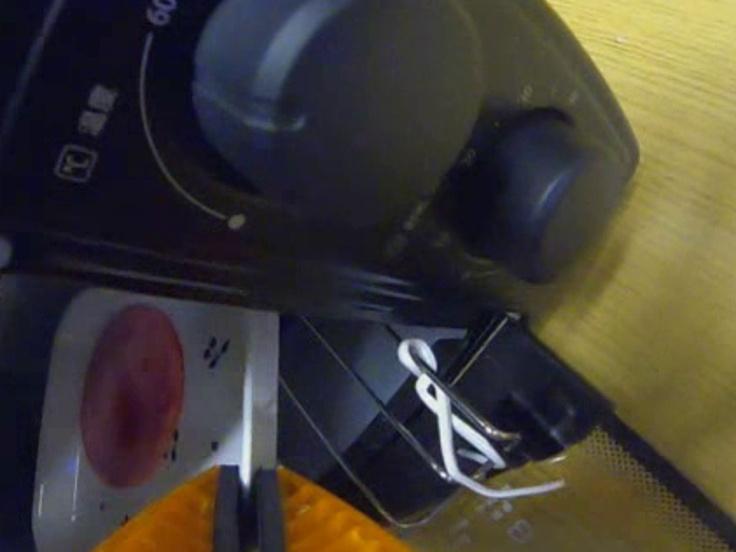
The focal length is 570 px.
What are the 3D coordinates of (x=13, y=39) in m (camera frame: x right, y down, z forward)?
(-0.039, -0.031, 0.050)

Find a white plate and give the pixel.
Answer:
[74, 463]

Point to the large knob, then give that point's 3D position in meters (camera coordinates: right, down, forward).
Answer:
[336, 79], at (-0.003, -0.028, 0.067)

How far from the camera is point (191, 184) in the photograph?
2.99 inches

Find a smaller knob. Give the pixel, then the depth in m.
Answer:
(528,193), 0.109 m

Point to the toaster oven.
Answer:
(100, 166)

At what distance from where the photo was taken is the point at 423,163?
0.086m

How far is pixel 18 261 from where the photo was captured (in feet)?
0.215

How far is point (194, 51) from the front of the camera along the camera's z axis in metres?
0.065

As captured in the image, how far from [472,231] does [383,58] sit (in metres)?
0.059

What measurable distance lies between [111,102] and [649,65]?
0.651ft

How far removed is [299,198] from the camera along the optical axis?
0.250 ft

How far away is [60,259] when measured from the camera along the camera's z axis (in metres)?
0.070

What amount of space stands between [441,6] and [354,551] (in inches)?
4.48

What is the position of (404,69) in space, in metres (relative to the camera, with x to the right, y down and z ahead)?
(0.006, -0.032, 0.073)

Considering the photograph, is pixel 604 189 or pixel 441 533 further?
pixel 441 533

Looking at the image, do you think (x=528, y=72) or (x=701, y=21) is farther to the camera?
(x=701, y=21)

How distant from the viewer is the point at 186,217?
79 mm

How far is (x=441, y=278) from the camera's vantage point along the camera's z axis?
5.15 inches

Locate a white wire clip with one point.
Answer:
(446, 414)

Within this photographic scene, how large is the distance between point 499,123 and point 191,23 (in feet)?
0.222
